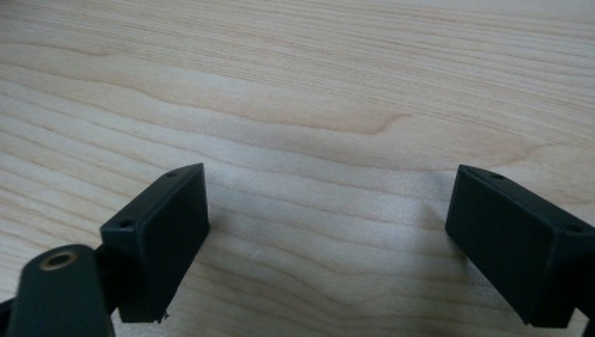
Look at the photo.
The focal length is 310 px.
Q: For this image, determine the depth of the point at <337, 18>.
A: 15.0 centimetres
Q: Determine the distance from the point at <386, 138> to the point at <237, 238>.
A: 6.7 centimetres
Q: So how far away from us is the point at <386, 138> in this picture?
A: 11.8 centimetres
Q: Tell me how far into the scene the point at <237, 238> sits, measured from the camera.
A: 10.1 centimetres
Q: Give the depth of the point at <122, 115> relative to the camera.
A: 12.4 centimetres
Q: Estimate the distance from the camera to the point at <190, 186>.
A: 7.9 centimetres
